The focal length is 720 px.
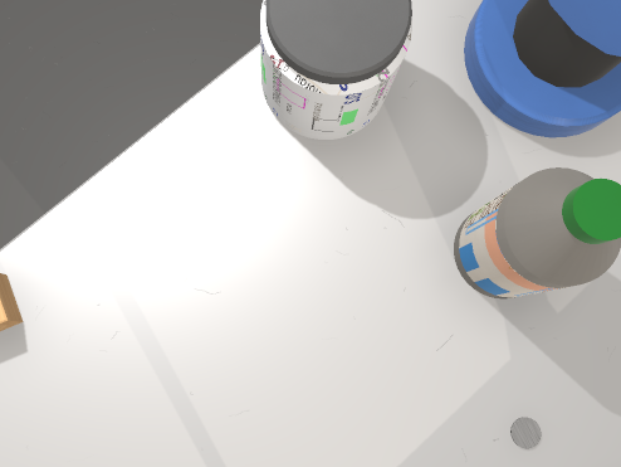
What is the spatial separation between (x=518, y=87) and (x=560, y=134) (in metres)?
0.049

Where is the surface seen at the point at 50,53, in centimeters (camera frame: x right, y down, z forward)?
(-45.3, -31.3, 122.3)

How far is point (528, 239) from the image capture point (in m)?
0.378

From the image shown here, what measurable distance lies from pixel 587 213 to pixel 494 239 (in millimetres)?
71

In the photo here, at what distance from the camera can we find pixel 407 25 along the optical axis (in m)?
0.396

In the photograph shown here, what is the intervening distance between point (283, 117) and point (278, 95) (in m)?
0.035

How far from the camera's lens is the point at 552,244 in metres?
0.369

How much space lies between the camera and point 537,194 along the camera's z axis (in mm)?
379

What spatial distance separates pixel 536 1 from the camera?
0.447 m

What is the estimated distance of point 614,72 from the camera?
48.8 centimetres

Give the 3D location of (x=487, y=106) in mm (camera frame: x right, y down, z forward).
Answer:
(126, -90, 510)

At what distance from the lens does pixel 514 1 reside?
19.36 inches

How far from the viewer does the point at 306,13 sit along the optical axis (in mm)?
394
